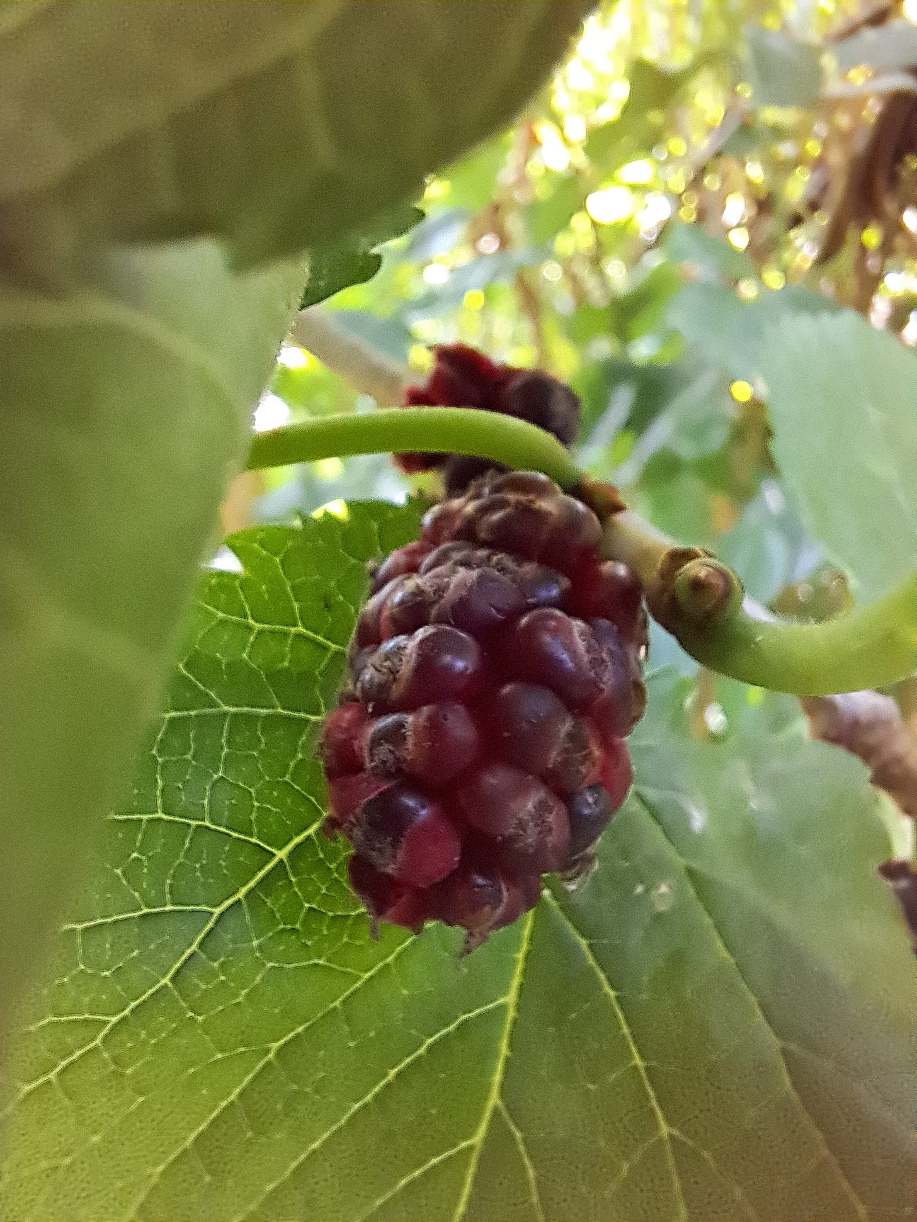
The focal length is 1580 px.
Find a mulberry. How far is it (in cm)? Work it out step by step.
Location: (487, 710)
Edge pixels: (421, 927), (541, 476)
Size in pixels = √((541 - 421)² + (927 - 476)²) = 467 px
Real size ≈ 2.3 cm
Depth = focal length × real size / size in pixels = 1580 × 2.3 / 467 = 7.8 cm
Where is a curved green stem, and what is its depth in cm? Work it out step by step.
Location: (417, 436)
Edge pixels: (256, 434), (569, 454)
Size in pixels = √((569 - 256)² + (454 - 434)²) = 314 px
Real size ≈ 1.6 cm
Depth = focal length × real size / size in pixels = 1580 × 1.6 / 314 = 8.1 cm
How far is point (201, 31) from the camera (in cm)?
4.6
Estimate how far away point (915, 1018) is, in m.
0.093
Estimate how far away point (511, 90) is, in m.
0.046
